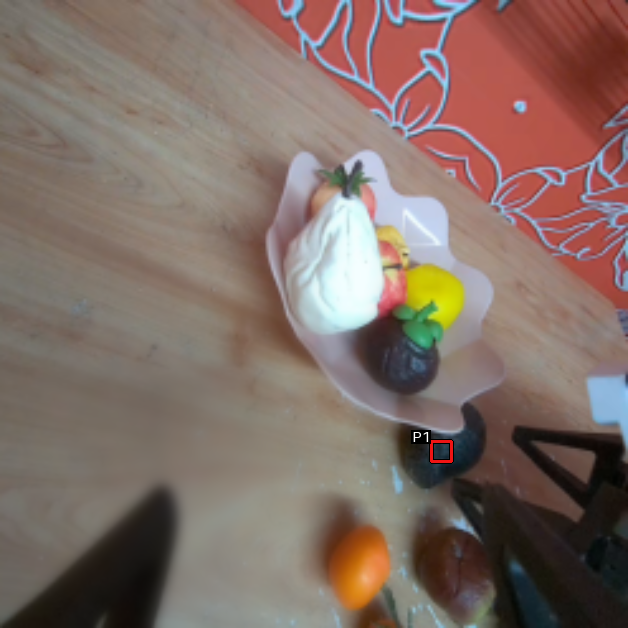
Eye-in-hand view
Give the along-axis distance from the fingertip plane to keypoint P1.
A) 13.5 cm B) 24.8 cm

A

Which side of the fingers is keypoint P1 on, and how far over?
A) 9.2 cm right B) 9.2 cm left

A

